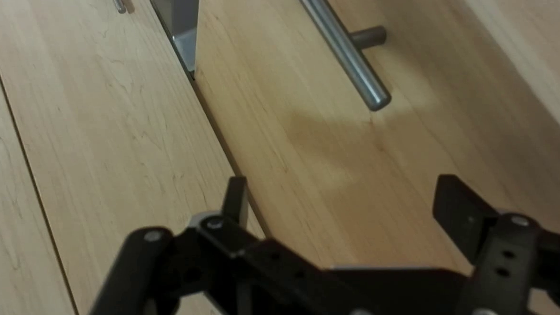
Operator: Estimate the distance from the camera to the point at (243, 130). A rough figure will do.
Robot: Somewhere near 51 centimeters.
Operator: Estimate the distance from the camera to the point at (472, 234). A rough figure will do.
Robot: Somewhere near 13 centimeters.
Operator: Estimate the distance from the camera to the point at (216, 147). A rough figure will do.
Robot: Somewhere near 50 centimeters.
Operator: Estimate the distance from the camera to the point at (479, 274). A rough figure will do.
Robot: Somewhere near 8 centimeters.
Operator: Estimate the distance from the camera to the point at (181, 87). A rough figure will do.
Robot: Somewhere near 53 centimeters.
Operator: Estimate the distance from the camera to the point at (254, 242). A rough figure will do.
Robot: Somewhere near 10 centimeters.
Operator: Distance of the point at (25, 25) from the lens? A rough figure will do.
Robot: I'd say 56 centimeters.
